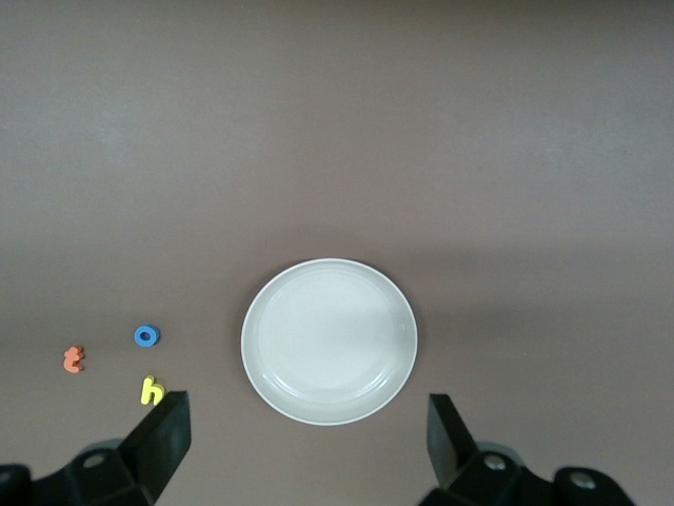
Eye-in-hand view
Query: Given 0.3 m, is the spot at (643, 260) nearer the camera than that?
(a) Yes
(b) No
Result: b
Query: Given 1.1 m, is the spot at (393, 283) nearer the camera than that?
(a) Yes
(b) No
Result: a
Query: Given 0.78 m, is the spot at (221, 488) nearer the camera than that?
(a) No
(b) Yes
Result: b
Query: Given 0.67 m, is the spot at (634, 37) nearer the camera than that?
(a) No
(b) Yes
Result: b
